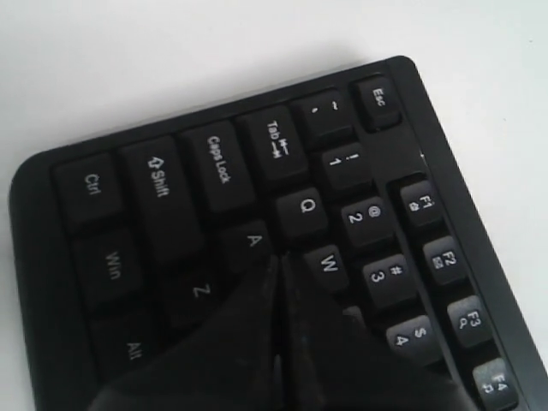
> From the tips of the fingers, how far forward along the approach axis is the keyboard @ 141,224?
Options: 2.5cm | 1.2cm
1.2cm
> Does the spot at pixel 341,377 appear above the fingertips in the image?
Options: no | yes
no
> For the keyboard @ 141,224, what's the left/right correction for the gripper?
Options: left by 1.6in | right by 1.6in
left by 1.6in
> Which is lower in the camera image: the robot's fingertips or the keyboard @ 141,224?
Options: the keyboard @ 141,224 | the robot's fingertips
the robot's fingertips
